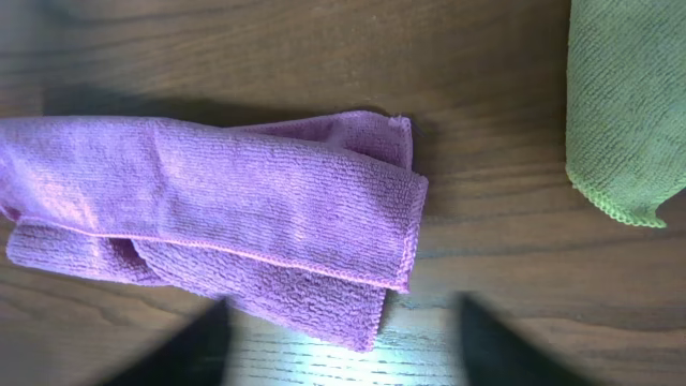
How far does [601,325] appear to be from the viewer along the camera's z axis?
0.496 ft

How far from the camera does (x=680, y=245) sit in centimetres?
14.1

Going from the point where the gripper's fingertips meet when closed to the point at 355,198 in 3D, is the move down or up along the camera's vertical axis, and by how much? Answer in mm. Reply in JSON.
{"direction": "up", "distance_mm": 32}

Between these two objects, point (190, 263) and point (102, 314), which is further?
point (102, 314)

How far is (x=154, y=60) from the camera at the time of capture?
0.754ft

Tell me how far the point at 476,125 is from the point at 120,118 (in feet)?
0.646

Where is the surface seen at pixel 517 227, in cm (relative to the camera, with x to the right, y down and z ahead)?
(8.3, 1.7, 16.1)

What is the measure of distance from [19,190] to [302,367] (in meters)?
0.211

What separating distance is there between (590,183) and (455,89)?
0.071 m

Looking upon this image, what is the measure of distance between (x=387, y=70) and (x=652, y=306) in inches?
6.21

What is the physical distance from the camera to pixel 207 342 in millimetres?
67

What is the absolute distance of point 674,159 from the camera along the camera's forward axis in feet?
0.442

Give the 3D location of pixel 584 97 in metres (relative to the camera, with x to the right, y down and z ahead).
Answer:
(0.099, -0.038, 0.140)

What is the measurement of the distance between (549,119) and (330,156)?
0.328 ft

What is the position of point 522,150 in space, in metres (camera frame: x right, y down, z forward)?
(0.084, -0.019, 0.160)

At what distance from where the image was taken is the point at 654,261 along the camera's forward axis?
0.144m

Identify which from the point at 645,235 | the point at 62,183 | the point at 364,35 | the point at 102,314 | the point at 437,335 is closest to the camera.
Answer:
the point at 437,335

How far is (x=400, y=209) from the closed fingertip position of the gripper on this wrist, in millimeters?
57

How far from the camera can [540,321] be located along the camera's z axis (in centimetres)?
15.9

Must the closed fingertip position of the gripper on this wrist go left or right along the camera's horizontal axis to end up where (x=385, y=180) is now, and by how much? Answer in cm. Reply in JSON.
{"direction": "right", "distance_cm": 1.9}

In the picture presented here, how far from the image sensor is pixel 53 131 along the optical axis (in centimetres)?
20.9

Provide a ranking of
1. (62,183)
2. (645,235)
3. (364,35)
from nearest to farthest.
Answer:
(645,235) < (364,35) < (62,183)

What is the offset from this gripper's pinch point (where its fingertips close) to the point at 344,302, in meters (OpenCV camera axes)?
(0.002, 0.017, 0.068)

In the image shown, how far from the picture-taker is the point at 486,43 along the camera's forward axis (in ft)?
0.536

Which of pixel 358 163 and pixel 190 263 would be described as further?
pixel 190 263

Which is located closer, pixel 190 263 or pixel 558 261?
pixel 558 261

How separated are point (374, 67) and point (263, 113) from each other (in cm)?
7.0
